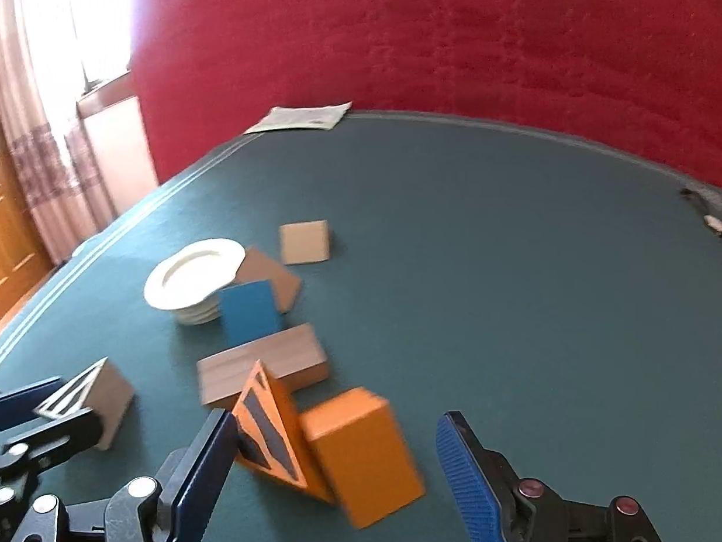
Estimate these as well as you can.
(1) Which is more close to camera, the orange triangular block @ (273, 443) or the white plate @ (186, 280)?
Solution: orange triangular block
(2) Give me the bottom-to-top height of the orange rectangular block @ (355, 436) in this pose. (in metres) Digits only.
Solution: 0.030
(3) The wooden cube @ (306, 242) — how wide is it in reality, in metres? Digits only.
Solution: 0.033
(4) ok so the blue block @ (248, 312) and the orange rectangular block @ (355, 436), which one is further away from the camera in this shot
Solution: blue block
